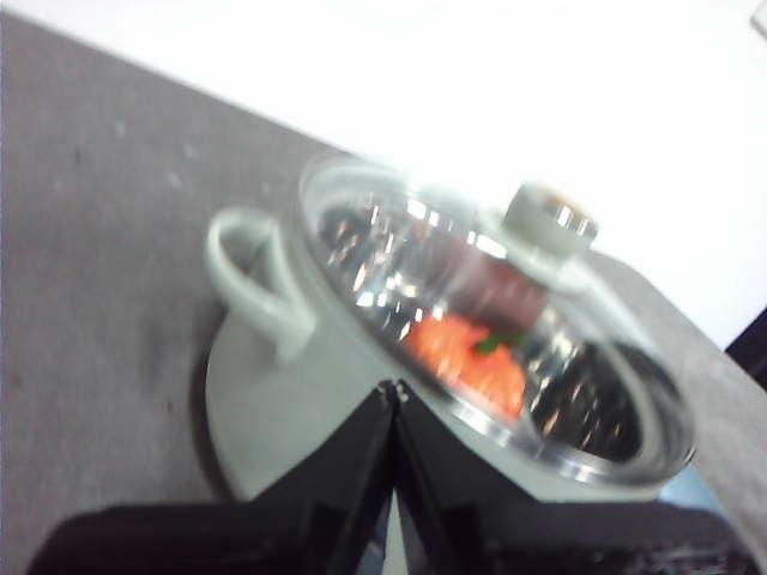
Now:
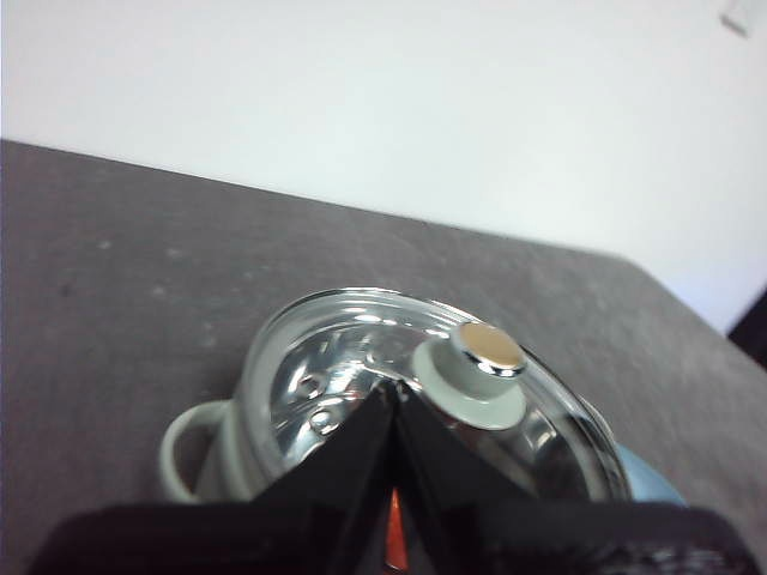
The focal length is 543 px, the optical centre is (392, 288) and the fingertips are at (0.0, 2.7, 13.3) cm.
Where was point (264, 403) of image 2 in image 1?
[316, 225]
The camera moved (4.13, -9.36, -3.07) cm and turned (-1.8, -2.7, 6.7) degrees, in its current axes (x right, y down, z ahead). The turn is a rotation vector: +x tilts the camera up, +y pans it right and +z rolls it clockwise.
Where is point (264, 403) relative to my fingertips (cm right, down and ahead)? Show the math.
Match in image 1: (316, 225)
Lens distortion: small
Without the rotation = (316, 225) rotated by (1.8, 2.7, -6.7) degrees = (334, 216)
Disparity in y = 216 - 403 = -187 px
Pixels from centre = 216 - 288 = -72 px
Depth = (focal length * move down - pixels from centre * move ahead) / disparity = (543 * (-9.36) - (-72) * (-3.07)) / (-187) = (-5082.48 - 221.04) / (-187) = -5303.52 / (-187) = 28.4 cm
Right of the camera = (x - centre x) * depth / focal length = (264 - 392) * 28.4 / 543 = -6.7 cm
Down from the camera = (y - centre y) * depth / focal length = (403 - 288) * 28.4 / 543 = 6.0 cm
From the fingertips = (right, down, depth) - fingertips = (-6.7, 6.0, 28.4) - (0.0, 2.7, 13.3) = (-6.7, 3.3, 15.1) cm
Would the fingertips close on that exact spot? no
